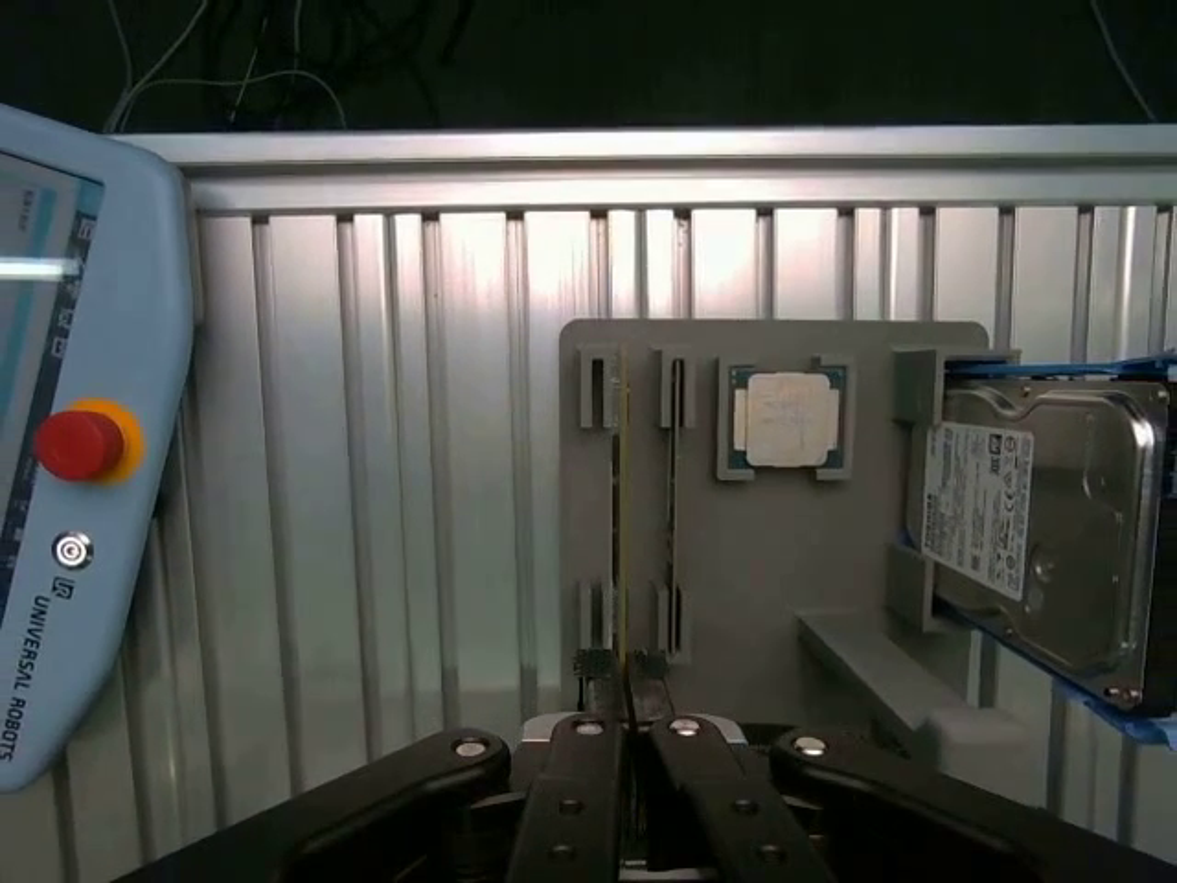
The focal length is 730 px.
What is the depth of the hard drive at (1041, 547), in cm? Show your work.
True size ≈ 10.1 cm
Endpoints: (1041, 379), (1041, 665)
Size in the image = 665 − 379 = 286 px
Distance from the camera = focal length × true size ÷ size in the image = 730 × 10.1 ÷ 286 = 25.8 cm
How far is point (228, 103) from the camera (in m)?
1.123
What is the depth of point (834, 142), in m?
0.342
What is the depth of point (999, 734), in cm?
22.4
